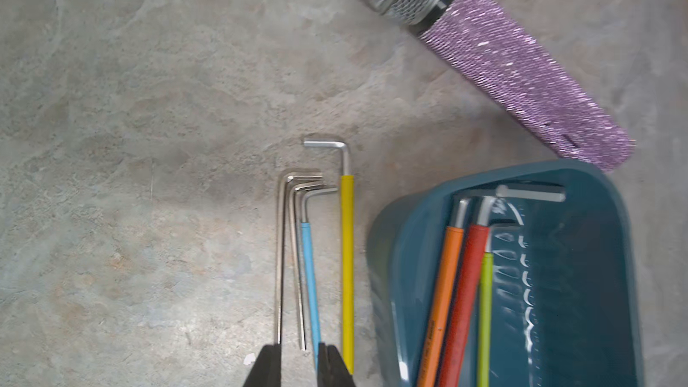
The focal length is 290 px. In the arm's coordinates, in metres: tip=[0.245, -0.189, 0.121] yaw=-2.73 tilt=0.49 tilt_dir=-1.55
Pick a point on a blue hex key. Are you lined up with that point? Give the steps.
Blue hex key: pixel (310, 278)
Spot straight below the gripper: (274, 256)
Gap right in the image ≈ 0.025 m
Gap up in the image ≈ -0.015 m
Image right, in the arm's axes = (cos(yaw), sin(yaw)) = (cos(-2.73), sin(-2.73)) = (-0.916, -0.400)
Image up, in the arm's axes = (-sin(yaw), cos(yaw)) = (0.400, -0.916)
Move = gap right × image right + gap up × image up = 0.025 × (-0.916, -0.400) + (-0.015) × (0.400, -0.916) = (-0.029, 0.004) m
Goal = tip + move = (0.245, -0.189) + (-0.029, 0.004) = (0.216, -0.185) m
Length of the move = √((-0.029)² + 0.004²) = 0.029 m
Lined up (within 0.02 m)? 0.029 ≥ 0.02, so no
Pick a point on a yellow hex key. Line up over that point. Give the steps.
Yellow hex key: pixel (347, 273)
Spot straight below the gripper: (274, 256)
Gap right in the image ≈ 0.052 m
Gap up in the image ≈ -0.013 m
Image right, in the arm's axes = (cos(yaw), sin(yaw)) = (cos(-2.73), sin(-2.73)) = (-0.916, -0.400)
Image up, in the arm's axes = (-sin(yaw), cos(yaw)) = (0.400, -0.916)
Move = gap right × image right + gap up × image up = 0.052 × (-0.916, -0.400) + (-0.013) × (0.400, -0.916) = (-0.053, -0.009) m
Goal = tip + move = (0.245, -0.189) + (-0.053, -0.009) = (0.192, -0.198) m
Length of the move = √((-0.053)² + (-0.009)²) = 0.054 m
Lined up to begin with (within 0.02 m)? 0.054 ≥ 0.02, so no
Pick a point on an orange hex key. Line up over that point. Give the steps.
Orange hex key: pixel (439, 304)
Spot straight below the gripper: (274, 256)
Gap right in the image ≈ 0.126 m
Gap up in the image ≈ -0.040 m
Image right, in the arm's axes = (cos(yaw), sin(yaw)) = (cos(-2.73), sin(-2.73)) = (-0.916, -0.400)
Image up, in the arm's axes = (-sin(yaw), cos(yaw)) = (0.400, -0.916)
Move = gap right × image right + gap up × image up = 0.126 × (-0.916, -0.400) + (-0.040) × (0.400, -0.916) = (-0.131, -0.014) m
Goal = tip + move = (0.245, -0.189) + (-0.131, -0.014) = (0.114, -0.203) m
Length of the move = √((-0.131)² + (-0.014)²) = 0.132 m
Lined up to begin with (within 0.02 m)? 0.132 ≥ 0.02, so no
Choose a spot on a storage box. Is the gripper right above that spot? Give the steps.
Storage box: pixel (594, 300)
Spot straight below the gripper: (274, 256)
Gap right in the image ≈ 0.221 m
Gap up in the image ≈ -0.029 m
Image right, in the arm's axes = (cos(yaw), sin(yaw)) = (cos(-2.73), sin(-2.73)) = (-0.916, -0.400)
Image up, in the arm's axes = (-sin(yaw), cos(yaw)) = (0.400, -0.916)
Move = gap right × image right + gap up × image up = 0.221 × (-0.916, -0.400) + (-0.029) × (0.400, -0.916) = (-0.214, -0.062) m
Goal = tip + move = (0.245, -0.189) + (-0.214, -0.062) = (0.031, -0.251) m
Length of the move = √((-0.214)² + (-0.062)²) = 0.223 m
Lined up (within 0.02 m)? 0.223 ≥ 0.02, so no
